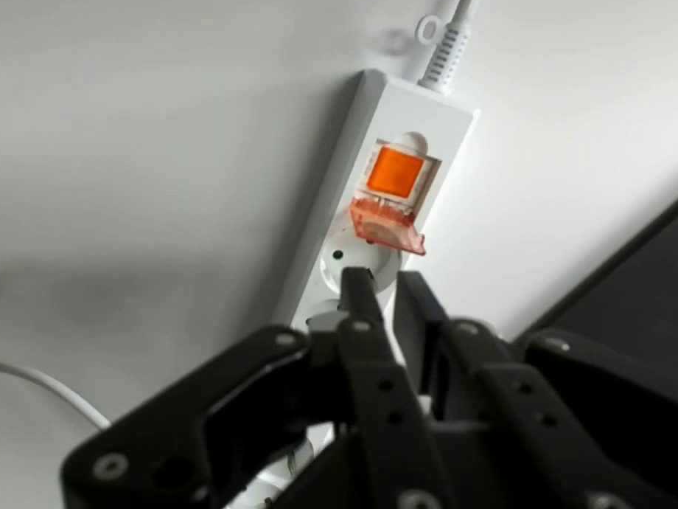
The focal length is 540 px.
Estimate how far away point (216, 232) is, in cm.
29.4
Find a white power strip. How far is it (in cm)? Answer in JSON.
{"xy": [406, 127], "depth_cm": 24.5}
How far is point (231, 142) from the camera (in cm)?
27.5
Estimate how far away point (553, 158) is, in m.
0.29
